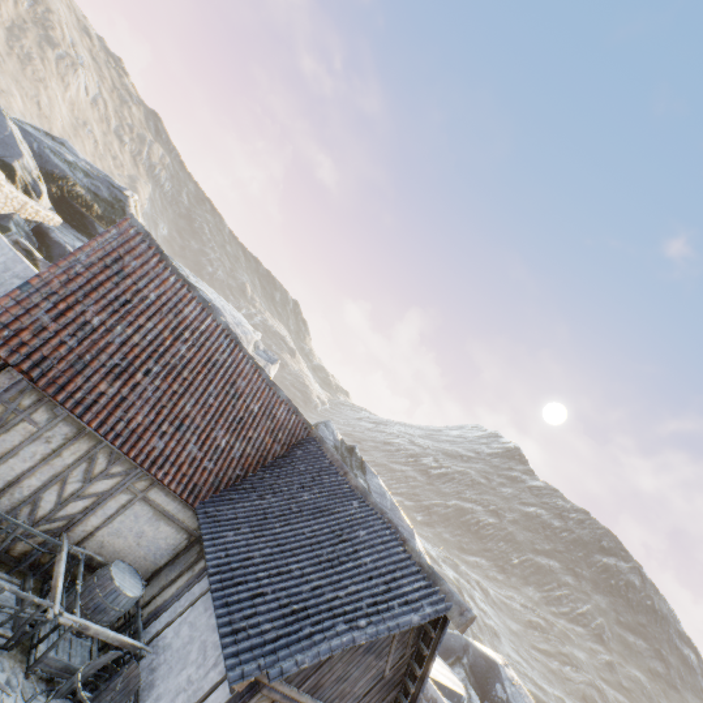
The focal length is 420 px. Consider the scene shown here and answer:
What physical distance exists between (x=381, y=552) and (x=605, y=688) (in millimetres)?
72567

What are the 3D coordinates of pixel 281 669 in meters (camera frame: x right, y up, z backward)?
(-1.01, -4.64, -5.93)

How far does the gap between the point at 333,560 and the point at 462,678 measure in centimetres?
2159

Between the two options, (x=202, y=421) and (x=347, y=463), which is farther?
(x=347, y=463)

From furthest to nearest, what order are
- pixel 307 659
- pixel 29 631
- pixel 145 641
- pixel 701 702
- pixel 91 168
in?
1. pixel 701 702
2. pixel 91 168
3. pixel 145 641
4. pixel 29 631
5. pixel 307 659

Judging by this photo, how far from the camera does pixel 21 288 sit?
777cm

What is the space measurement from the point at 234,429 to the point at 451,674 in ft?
68.4

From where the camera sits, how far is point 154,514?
926 cm

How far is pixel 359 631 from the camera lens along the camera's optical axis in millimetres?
6675

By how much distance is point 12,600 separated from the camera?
7637 millimetres

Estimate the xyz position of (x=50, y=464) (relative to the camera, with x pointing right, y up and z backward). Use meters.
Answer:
(-5.66, -2.18, -8.15)

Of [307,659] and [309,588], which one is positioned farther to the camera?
[309,588]

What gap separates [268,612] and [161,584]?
3.93 metres

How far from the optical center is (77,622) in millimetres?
7113

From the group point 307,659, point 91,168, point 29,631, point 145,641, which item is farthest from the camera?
point 91,168

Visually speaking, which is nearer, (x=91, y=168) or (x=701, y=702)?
(x=91, y=168)

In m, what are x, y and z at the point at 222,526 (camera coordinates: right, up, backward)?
(-2.72, -3.76, -8.92)

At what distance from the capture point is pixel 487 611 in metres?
53.5

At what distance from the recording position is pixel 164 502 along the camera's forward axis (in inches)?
366

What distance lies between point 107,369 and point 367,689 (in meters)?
8.01

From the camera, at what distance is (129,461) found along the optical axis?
28.5 feet

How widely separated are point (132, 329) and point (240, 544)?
511cm

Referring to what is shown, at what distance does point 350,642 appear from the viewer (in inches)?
255
